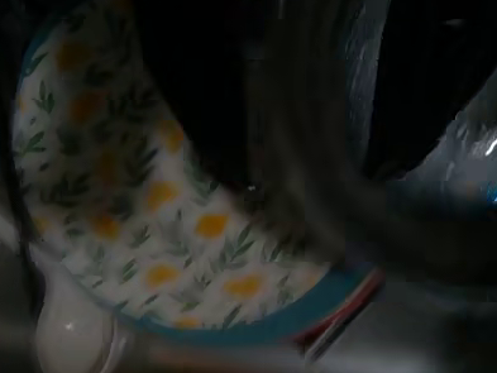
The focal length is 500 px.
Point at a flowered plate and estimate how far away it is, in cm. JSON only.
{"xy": [137, 216], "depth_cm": 27.0}
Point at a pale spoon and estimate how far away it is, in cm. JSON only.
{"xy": [76, 345], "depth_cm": 32.7}
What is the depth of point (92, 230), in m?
0.28
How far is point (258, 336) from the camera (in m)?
0.29
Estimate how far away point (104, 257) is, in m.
0.29
